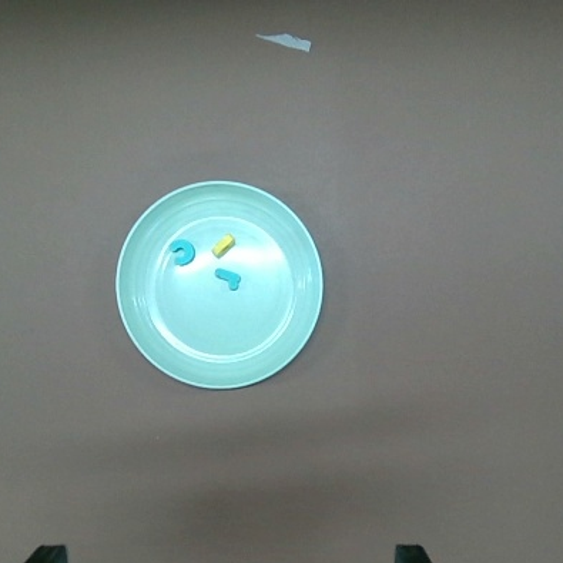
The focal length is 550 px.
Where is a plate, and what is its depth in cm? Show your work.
Pixel: (221, 321)
Endpoints: (220, 181), (220, 388)
Size in the image = 388 - 181 = 207 px
True size ~ 19.9 cm
Depth = focal length * true size / size in the image = 550 * 19.9 / 207 = 52.9 cm
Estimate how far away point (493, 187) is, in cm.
55.1
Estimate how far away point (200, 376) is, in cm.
54.4
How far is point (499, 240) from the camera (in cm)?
55.4
